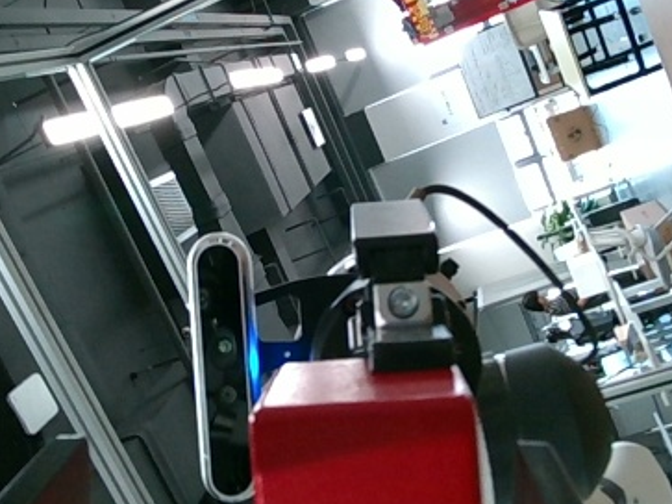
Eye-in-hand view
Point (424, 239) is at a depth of 9 inches.
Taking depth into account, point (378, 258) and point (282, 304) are 3 inches apart.
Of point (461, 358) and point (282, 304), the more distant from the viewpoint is point (282, 304).
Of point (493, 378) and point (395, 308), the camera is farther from point (493, 378).
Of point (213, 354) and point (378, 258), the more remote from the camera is point (213, 354).
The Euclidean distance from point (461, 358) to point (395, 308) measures 2 inches.
